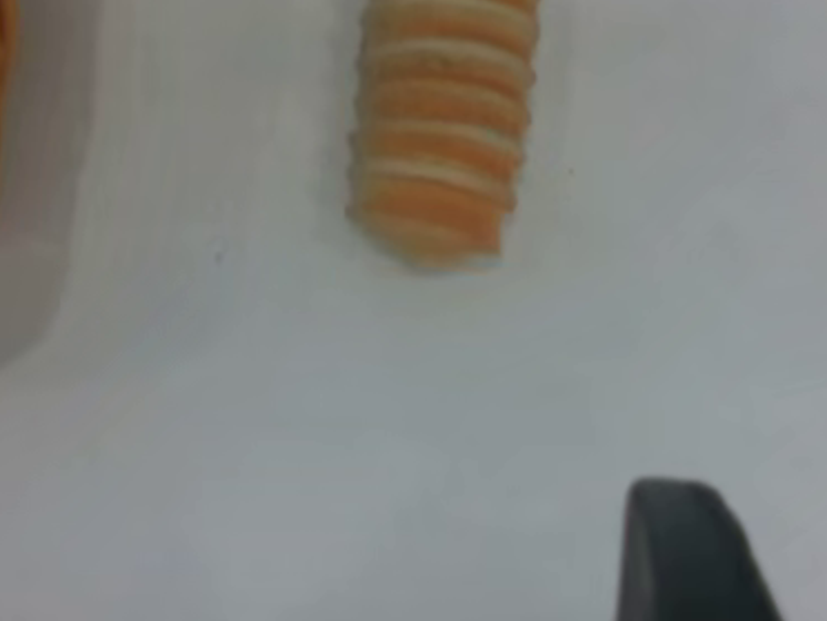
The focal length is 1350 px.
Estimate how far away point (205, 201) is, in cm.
49.5
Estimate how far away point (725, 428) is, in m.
0.470
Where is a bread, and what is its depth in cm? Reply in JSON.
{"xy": [450, 21], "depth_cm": 46.8}
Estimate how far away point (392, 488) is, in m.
0.465
